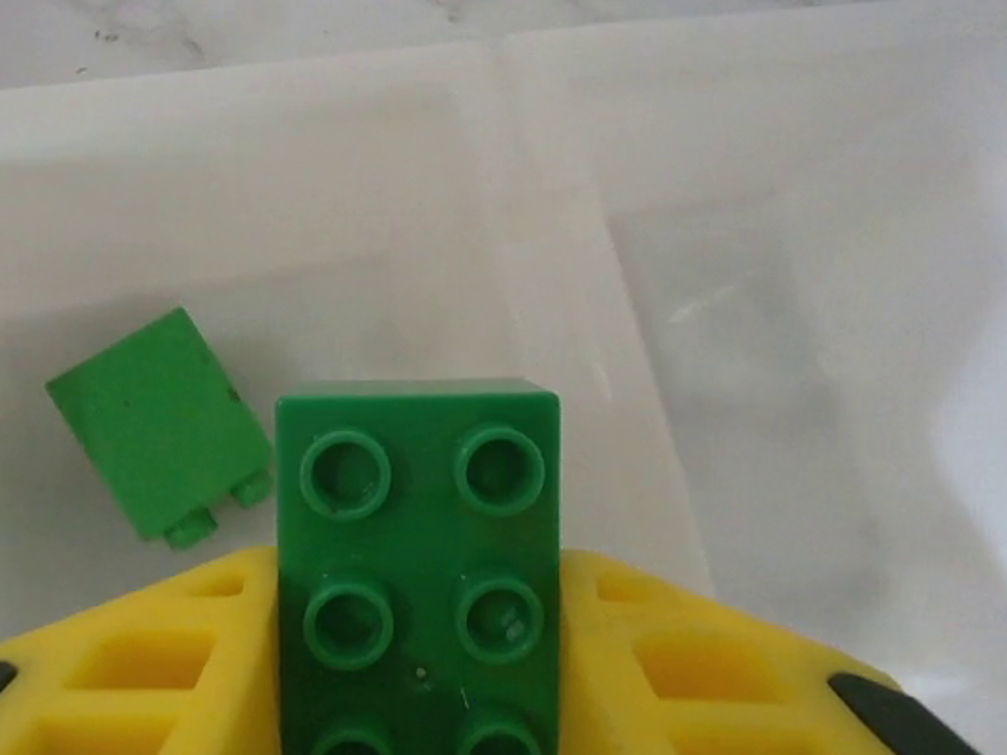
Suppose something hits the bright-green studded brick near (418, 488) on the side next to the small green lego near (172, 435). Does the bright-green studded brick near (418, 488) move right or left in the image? right
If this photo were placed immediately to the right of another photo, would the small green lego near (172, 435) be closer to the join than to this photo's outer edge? yes
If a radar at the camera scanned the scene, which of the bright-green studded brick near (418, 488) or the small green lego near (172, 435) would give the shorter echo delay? the bright-green studded brick
